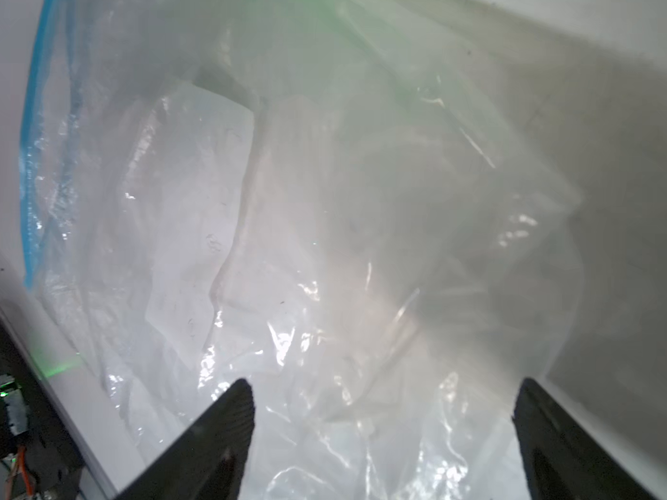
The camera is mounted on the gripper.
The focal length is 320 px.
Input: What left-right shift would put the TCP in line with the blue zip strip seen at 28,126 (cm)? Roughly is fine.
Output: 30 cm left.
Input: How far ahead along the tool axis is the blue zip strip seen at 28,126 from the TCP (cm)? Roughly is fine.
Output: That'd be 21 cm.
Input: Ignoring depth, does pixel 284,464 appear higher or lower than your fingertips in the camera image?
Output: Pixel 284,464 is lower in the camera image.
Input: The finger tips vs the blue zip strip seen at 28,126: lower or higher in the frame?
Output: The finger tips are lower in the frame.
